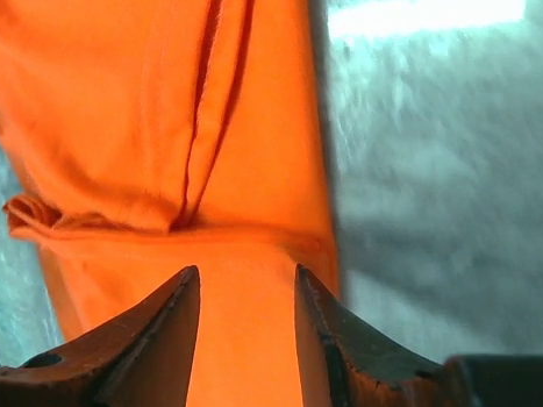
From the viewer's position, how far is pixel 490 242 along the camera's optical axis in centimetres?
12.2

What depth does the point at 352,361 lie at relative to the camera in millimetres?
73

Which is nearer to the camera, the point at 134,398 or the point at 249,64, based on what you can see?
the point at 134,398

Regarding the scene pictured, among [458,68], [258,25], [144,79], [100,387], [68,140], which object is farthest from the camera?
[68,140]

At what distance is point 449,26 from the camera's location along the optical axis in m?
0.111

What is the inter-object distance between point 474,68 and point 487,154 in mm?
21

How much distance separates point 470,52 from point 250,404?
0.532 feet

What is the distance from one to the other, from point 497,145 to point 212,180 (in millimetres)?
96

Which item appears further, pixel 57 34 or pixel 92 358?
pixel 57 34

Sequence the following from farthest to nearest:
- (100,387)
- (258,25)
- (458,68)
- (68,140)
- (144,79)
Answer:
(68,140), (144,79), (258,25), (458,68), (100,387)

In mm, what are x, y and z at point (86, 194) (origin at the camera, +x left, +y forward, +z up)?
(79, 193, 4)

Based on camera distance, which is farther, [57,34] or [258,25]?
[57,34]

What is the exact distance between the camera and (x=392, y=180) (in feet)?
0.437

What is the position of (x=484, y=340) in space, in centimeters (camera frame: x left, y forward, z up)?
(-6.2, 13.2, -4.0)

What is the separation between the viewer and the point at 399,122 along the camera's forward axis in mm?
127

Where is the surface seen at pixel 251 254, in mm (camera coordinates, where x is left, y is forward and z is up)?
(7, 164, -18)

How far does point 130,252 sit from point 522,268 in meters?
0.145

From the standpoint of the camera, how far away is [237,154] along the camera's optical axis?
0.519ft

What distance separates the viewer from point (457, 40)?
111mm

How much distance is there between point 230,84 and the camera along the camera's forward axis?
5.76 inches

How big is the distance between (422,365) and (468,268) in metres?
0.066

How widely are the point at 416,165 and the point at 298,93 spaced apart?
0.131ft

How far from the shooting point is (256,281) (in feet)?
0.557
